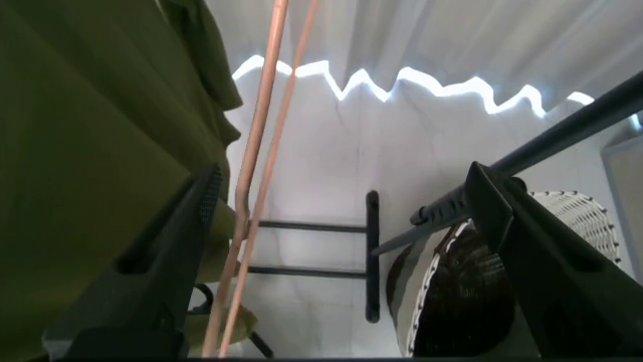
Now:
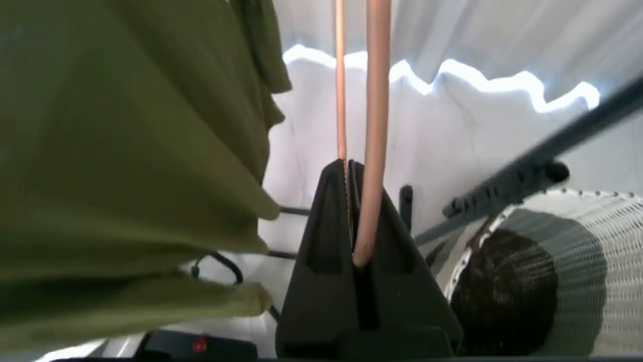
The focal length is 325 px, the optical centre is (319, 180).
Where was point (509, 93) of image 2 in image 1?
[463, 95]
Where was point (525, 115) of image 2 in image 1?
[479, 116]
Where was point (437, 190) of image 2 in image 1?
[402, 194]
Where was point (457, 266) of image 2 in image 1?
[427, 273]
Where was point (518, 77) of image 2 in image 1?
[470, 83]
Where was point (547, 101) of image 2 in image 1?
[496, 103]
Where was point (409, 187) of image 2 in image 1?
[375, 193]
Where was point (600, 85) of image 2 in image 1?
[542, 88]
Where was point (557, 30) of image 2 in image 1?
[501, 39]
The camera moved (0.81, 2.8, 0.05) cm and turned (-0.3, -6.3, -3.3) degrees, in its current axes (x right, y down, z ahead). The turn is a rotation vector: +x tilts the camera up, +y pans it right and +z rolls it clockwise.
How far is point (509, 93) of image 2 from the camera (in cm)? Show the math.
Match in image 1: (463, 95)
Lens distortion: small
Corrected for the turn = (463, 95) rotated by (0.3, 6.3, 3.3) degrees = (513, 98)
Shift in y = 98 - 93 = 5 px, too small to triangulate
Estimated depth ~ 117.6 cm
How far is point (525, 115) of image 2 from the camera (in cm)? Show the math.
Match in image 1: (479, 116)
Lens distortion: small
Corrected for the turn = (479, 116) rotated by (0.3, 6.3, 3.3) degrees = (530, 121)
Shift in y = 121 - 115 = 6 px, too small to triangulate
Estimated depth ~ 115.1 cm
